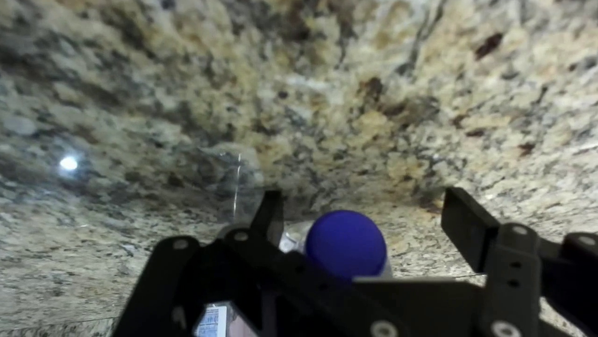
<question>Estimate how far the spot at (130, 60) lies from the spot at (516, 283) in the physical scene.
A. 242 mm
B. 114 mm</question>
<answer>B</answer>
<question>depth from camera for the spot at (516, 283)
A. 331 mm
B. 86 mm
C. 168 mm
D. 651 mm</question>
<answer>B</answer>
<question>quick check: the spot at (130, 60) or the spot at (563, 243) closer to cam?
A. the spot at (563, 243)
B. the spot at (130, 60)</question>
<answer>B</answer>
<question>What's the depth to the spot at (297, 216)?
A. 179 mm
B. 123 mm</question>
<answer>A</answer>
<question>Give the depth of the spot at (142, 18) relative to the camera.
A. 80 mm
B. 163 mm</question>
<answer>A</answer>
<question>At what distance from the camera does the spot at (185, 91) appear?
A. 377 mm
B. 194 mm
C. 100 mm
D. 732 mm</question>
<answer>C</answer>
